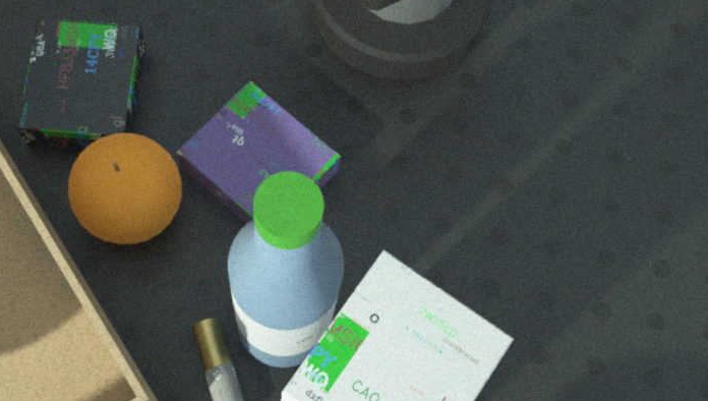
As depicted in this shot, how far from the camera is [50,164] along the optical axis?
25.36 inches

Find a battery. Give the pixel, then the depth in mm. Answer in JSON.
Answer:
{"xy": [220, 371], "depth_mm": 588}

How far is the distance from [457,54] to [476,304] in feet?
0.578

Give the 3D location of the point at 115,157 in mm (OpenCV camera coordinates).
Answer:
(-146, -26, 581)

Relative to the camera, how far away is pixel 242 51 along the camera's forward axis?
68.4 cm

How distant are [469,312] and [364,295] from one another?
0.046 meters

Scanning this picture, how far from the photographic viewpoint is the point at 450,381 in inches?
15.94

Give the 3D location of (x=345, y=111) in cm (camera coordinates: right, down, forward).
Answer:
(-0.6, -6.3, 67.5)

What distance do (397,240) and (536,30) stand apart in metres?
0.197

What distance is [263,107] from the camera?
0.640m

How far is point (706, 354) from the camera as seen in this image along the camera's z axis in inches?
25.03

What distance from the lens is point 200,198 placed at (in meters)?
0.644

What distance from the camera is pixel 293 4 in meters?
0.700

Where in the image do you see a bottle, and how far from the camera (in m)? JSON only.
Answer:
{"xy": [285, 272], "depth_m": 0.447}

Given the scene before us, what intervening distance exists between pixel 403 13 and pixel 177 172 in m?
0.188

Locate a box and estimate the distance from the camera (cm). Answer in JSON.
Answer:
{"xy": [253, 150], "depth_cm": 62.9}

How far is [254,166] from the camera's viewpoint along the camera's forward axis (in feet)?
2.052
